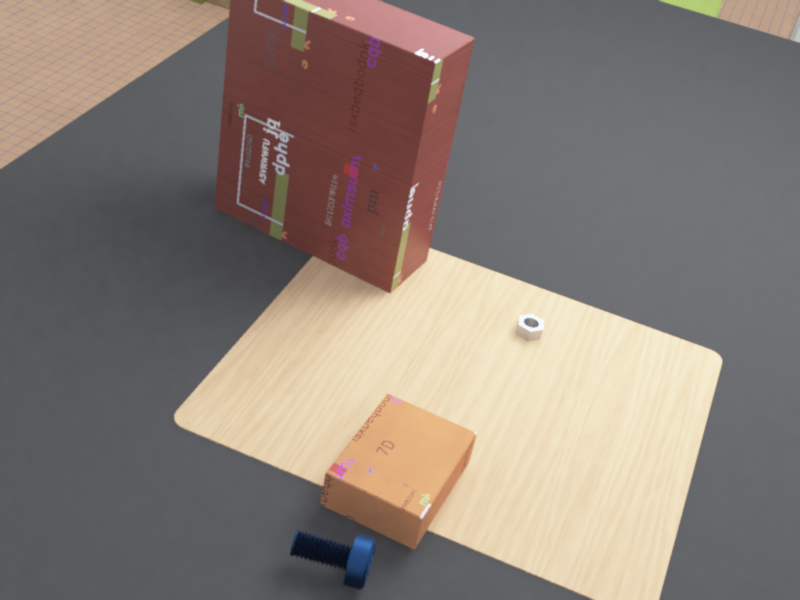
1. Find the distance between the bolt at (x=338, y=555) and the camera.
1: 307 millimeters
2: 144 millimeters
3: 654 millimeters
3: 654 millimeters
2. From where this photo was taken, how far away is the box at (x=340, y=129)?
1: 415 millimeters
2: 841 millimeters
2: 841 millimeters
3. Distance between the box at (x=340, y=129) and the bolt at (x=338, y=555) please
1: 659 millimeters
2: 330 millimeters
2: 330 millimeters
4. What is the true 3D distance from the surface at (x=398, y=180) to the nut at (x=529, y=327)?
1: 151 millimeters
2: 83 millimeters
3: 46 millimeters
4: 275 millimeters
1: 151 millimeters
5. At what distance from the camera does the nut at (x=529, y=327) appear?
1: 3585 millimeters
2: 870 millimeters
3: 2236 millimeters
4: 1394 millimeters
2: 870 millimeters
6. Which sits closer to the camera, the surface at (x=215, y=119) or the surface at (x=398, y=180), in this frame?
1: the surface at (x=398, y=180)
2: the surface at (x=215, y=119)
1: the surface at (x=398, y=180)
